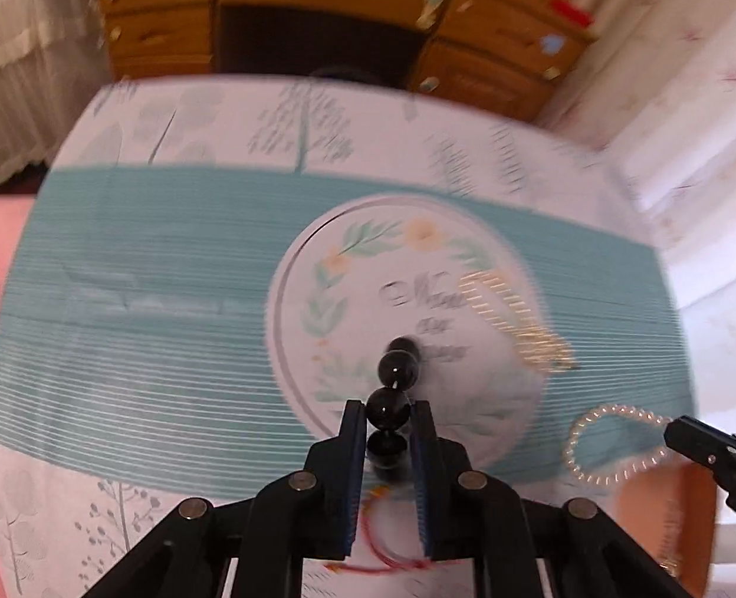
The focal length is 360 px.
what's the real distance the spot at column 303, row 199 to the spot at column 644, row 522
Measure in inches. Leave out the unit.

15.7

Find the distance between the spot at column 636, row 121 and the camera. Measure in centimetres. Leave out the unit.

46.6

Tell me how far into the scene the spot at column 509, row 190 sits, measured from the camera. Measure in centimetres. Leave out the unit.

31.1

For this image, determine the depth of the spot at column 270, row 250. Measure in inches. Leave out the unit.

9.2

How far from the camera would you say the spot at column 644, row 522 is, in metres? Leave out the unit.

0.203

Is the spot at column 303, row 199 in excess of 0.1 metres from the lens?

Yes

